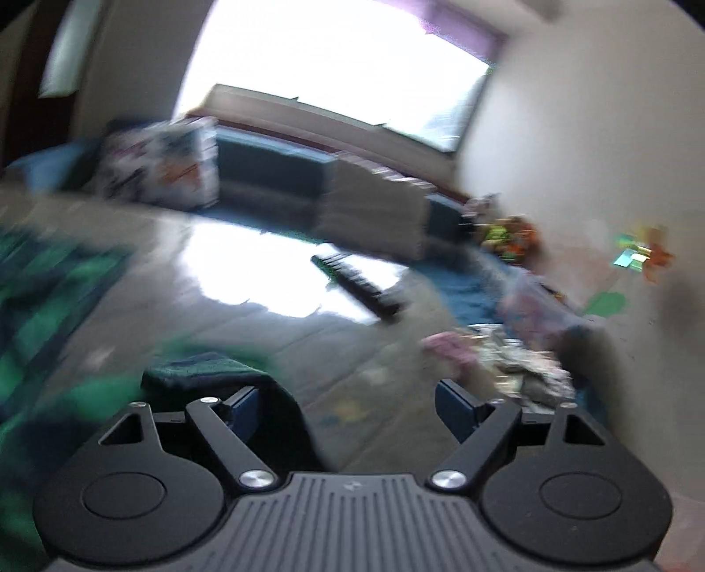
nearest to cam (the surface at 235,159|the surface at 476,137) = surface at 235,159
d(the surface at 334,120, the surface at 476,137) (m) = 1.14
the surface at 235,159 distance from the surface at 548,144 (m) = 1.79
